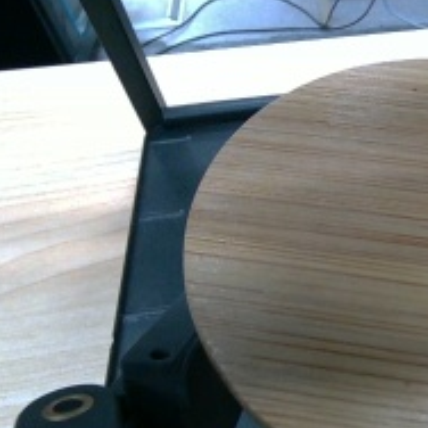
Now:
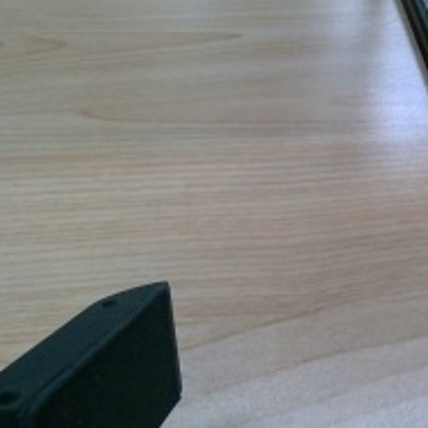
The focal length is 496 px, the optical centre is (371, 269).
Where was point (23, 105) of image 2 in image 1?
out of view
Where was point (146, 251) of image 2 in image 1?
out of view
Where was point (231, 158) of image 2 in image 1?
out of view
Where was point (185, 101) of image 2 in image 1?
out of view
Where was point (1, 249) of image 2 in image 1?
out of view
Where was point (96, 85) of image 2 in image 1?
out of view
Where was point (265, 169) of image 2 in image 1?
out of view
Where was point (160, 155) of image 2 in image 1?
out of view
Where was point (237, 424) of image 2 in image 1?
out of view
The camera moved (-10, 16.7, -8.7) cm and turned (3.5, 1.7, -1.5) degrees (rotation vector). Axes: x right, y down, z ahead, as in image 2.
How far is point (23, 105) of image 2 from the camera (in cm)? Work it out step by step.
Same point in image 1: out of view, so can't triangulate
Estimated depth ~ 17.9 cm
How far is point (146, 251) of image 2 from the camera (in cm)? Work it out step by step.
Same point in image 1: out of view, so can't triangulate
Estimated depth ~ 14.1 cm
